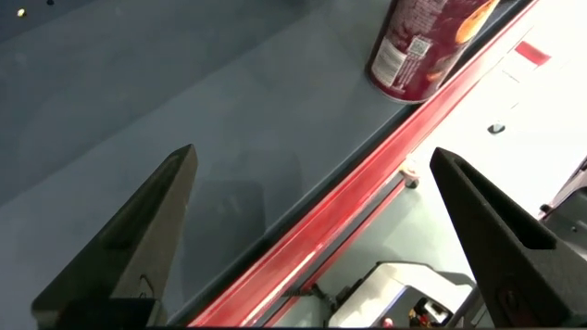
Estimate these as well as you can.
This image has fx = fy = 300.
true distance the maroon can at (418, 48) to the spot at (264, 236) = 0.17 m
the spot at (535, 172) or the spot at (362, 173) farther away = the spot at (535, 172)
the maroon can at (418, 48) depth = 0.22 m
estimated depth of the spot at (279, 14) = 0.30 m
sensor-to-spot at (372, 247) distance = 1.16 m
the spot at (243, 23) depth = 0.30 m
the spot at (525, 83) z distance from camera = 1.58 m
